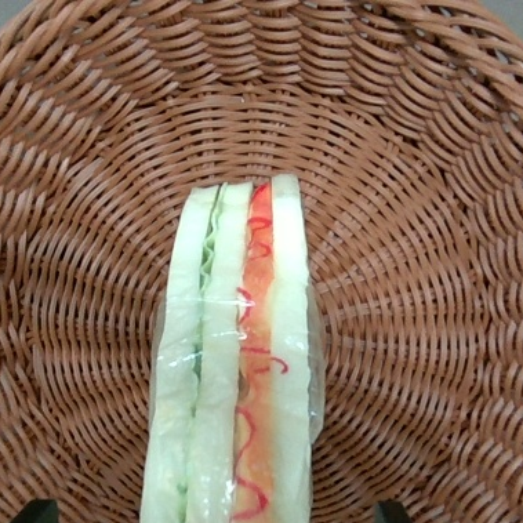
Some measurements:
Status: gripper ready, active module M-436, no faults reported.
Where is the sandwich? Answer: The sandwich is in a brown woven basket.
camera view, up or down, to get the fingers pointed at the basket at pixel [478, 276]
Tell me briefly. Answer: Move the hand up.
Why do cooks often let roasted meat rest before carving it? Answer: Resting helps the meat keep more of its juices when it is cut.
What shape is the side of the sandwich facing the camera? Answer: It is long and narrow, with layers running along its length.
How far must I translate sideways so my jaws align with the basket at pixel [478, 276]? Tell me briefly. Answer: 10.9 cm to the right, roughly.
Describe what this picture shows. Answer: A layered sandwich in clear wrapping, with green and reddish-orange fillings, lies in a brown woven basket.
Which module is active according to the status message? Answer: Module M-436
